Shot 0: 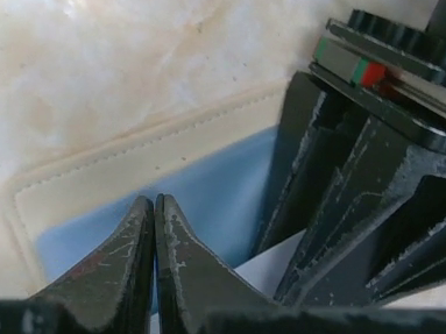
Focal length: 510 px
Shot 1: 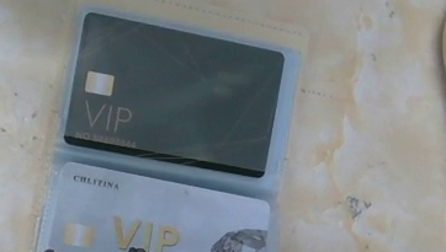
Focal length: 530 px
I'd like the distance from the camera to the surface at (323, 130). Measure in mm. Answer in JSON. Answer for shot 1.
{"value_mm": 254}

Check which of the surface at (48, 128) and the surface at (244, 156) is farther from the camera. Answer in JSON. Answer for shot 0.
{"value": "surface at (244, 156)"}

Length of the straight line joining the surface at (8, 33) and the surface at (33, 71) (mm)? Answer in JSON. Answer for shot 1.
{"value_mm": 19}

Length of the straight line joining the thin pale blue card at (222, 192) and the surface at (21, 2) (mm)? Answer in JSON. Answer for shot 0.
{"value_mm": 89}

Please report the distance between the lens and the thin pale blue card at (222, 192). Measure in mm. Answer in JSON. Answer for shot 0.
{"value_mm": 175}

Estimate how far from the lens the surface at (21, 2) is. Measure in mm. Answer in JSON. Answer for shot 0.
{"value_mm": 134}

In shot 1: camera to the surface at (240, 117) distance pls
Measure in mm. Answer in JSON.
{"value_mm": 230}

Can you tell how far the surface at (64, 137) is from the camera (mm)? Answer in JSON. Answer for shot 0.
{"value_mm": 149}

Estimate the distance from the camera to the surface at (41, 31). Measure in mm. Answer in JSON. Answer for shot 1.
{"value_mm": 218}

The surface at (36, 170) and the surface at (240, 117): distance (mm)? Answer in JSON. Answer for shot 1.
{"value_mm": 88}

